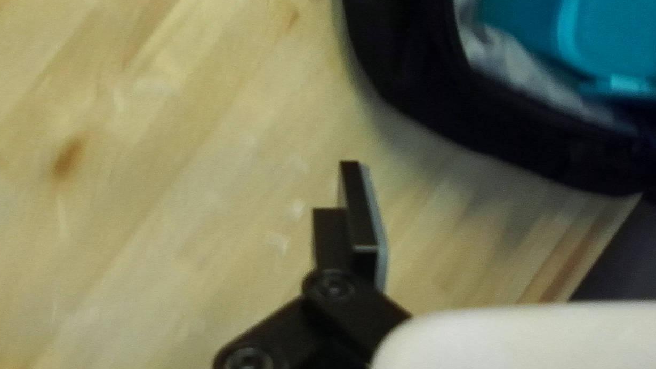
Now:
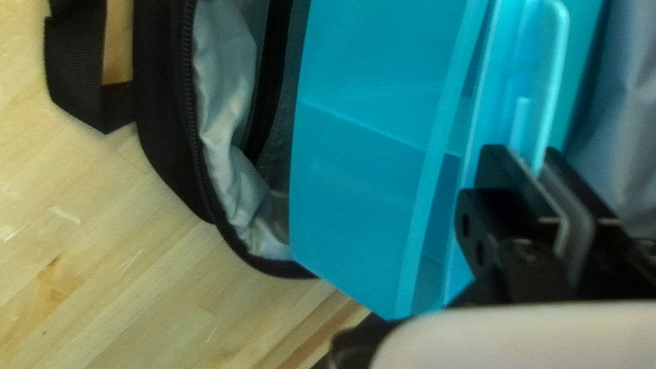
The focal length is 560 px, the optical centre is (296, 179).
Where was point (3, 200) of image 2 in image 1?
[293, 179]
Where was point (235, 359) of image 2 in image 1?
hidden
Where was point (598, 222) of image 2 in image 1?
on the gripper
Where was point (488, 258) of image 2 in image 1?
on the gripper
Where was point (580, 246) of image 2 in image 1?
on the gripper
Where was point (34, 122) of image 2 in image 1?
[317, 103]
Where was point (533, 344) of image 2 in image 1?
on the gripper
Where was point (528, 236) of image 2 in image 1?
on the gripper
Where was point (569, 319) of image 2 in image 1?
on the gripper
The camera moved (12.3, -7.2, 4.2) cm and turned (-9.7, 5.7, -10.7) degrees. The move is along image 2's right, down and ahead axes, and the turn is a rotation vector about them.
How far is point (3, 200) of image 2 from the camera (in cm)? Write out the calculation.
Match in image 1: (293, 179)
Lens distortion: small
Without the rotation = (293, 179) rotated by (9.7, -5.7, 10.7) degrees = (246, 78)
Shift in x = 246 - 3 = 243 px
Pixels from centre = 246 - 296 = -50 px
Depth = (focal length * move right - pixels from centre * move ahead) / shift = (560 * 12.3 - (-50) * 4.2) / 243 = (6888 - (-210)) / 243 = 7098 / 243 = 29.2 cm
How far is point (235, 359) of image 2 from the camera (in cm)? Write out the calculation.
Match in image 1: hidden, so can't triangulate
Depth by eye: about 46.9 cm
